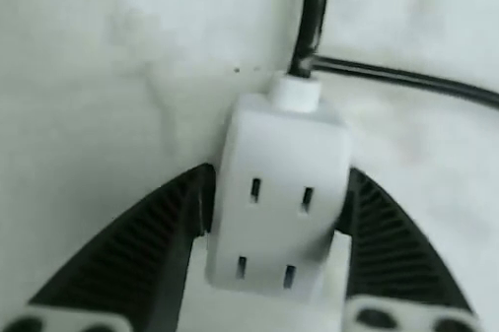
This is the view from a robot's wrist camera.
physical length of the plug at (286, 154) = 2.5 inches
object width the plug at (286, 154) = 1.4 inches
